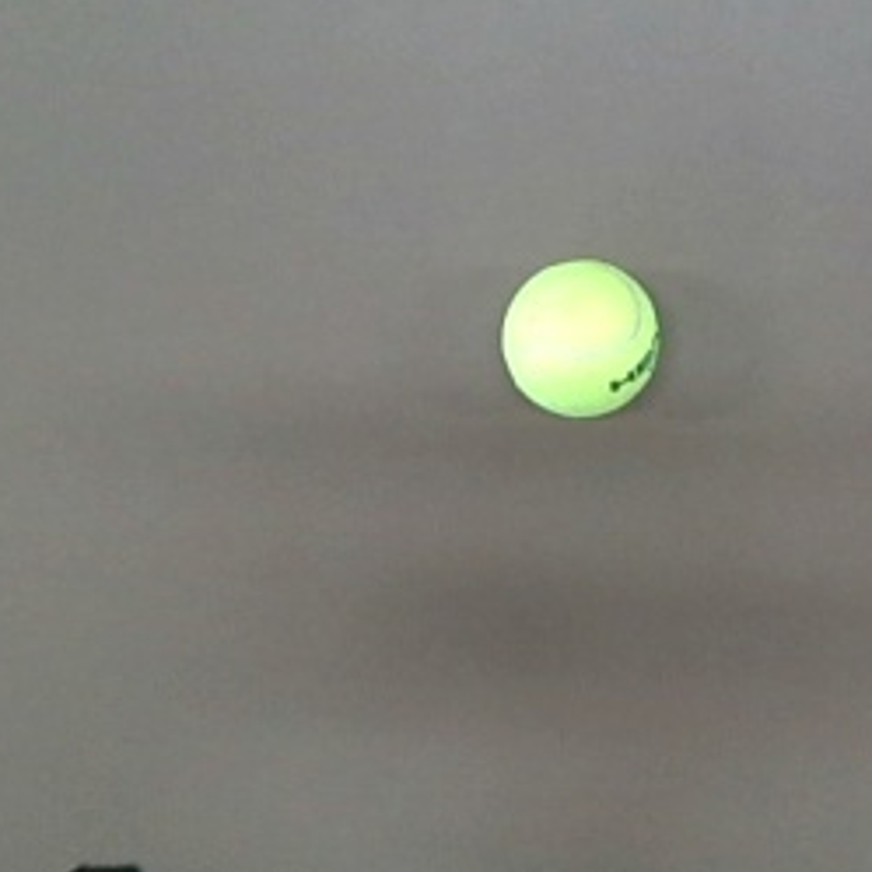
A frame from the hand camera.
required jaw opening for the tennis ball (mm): 65
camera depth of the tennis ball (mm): 548
